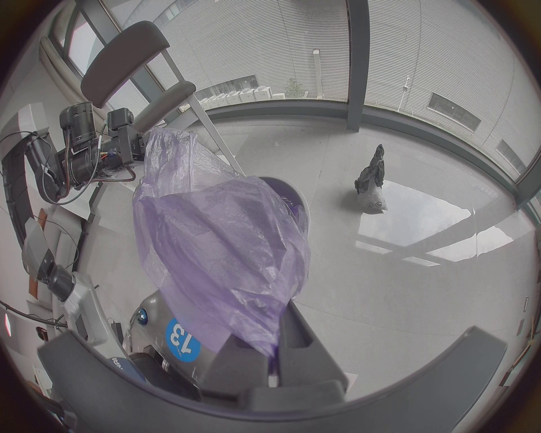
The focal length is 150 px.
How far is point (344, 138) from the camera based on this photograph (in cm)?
59.8

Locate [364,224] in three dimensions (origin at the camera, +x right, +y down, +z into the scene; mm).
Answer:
(322, 26, 445)

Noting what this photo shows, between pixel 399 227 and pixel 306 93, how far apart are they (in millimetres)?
795

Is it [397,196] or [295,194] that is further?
[397,196]

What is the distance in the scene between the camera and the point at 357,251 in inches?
16.65

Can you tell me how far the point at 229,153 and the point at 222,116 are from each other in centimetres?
73.8

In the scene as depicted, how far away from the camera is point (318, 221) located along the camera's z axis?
49.6 cm

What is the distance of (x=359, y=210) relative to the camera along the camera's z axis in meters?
0.466

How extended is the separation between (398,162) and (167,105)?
2.712 ft

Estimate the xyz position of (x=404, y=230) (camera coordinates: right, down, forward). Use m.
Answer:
(0.463, 0.047, 0.392)

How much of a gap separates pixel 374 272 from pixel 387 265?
5.1 cm

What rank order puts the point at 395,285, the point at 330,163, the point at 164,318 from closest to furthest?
the point at 164,318, the point at 395,285, the point at 330,163

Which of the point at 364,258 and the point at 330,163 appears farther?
the point at 330,163

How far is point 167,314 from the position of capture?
0.249 metres

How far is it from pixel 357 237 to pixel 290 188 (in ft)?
1.008

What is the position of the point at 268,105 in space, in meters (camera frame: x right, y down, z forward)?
(-0.003, -0.675, 0.761)

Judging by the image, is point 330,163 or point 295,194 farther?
point 330,163

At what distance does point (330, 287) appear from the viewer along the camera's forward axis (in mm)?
408

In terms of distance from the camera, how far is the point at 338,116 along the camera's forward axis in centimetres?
64.1

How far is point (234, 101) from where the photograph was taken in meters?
0.845

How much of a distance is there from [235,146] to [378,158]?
0.699m

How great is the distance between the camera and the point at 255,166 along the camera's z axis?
2.200 feet

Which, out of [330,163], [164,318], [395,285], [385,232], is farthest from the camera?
[330,163]
